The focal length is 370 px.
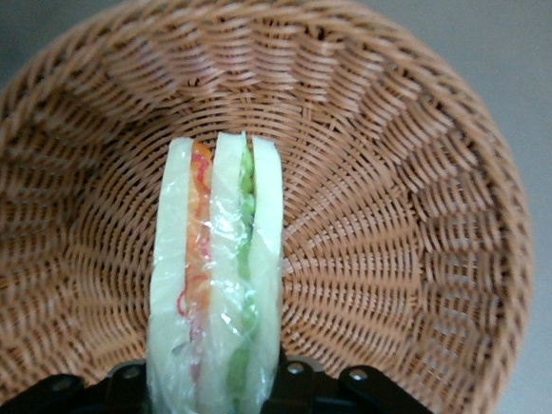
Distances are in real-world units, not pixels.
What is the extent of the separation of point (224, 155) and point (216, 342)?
0.235 ft

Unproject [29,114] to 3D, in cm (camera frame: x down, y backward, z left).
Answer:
(-4.2, -16.6, 11.3)

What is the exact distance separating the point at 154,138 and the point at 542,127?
0.241 metres

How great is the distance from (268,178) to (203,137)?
0.077 meters

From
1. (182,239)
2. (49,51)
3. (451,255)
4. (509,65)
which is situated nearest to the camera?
(182,239)

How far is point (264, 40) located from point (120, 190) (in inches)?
4.51

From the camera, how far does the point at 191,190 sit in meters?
0.138

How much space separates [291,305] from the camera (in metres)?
0.225

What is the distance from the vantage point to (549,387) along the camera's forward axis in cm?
25.6

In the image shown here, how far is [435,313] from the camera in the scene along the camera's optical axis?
222 millimetres

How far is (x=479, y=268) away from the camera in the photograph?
0.201 meters

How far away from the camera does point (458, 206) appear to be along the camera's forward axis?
202 mm

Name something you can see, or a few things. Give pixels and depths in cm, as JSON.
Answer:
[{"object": "basket", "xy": [398, 223], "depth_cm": 22.4}, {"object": "sandwich", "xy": [214, 261], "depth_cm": 12.7}]

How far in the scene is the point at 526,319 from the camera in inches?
7.52

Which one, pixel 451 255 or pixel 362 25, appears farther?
pixel 451 255

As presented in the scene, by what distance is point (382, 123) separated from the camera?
0.207m

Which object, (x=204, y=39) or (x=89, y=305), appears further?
(x=89, y=305)

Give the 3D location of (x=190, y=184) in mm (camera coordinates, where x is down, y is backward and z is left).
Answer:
(-9, -139, 32)
